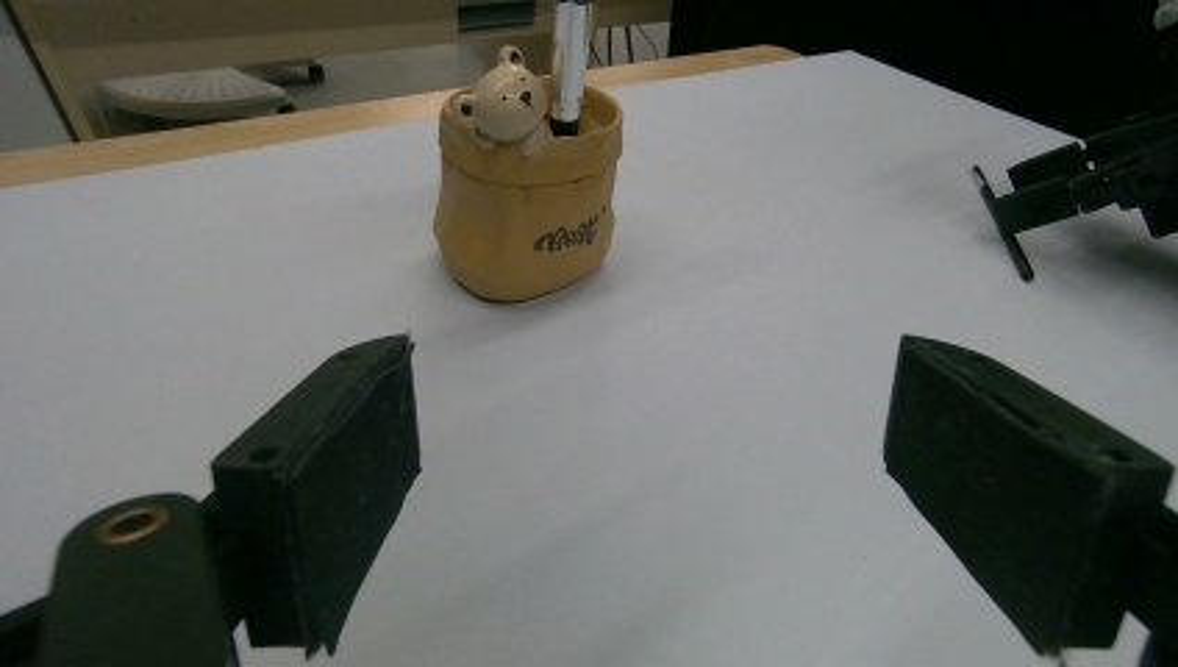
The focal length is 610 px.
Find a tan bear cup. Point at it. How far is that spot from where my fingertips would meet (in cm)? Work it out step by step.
Where the fingertips would meet: at (641, 373), depth ≈ 11.4 cm
Tan bear cup: at (526, 198), depth ≈ 24.5 cm
Forward = object depth - fingertip depth = 24.5 - 11.4 = 13.1 cm
Right of the fingertips ≈ -3.5 cm
Down from the fingertips ≈ -6.2 cm
Straight-line distance = √(forward² + right² + down²) = √(13.1² + (-3.5)² + (-6.2)²) = 14.9 cm
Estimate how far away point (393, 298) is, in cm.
27.5
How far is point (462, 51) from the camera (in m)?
2.321
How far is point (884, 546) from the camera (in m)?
0.201
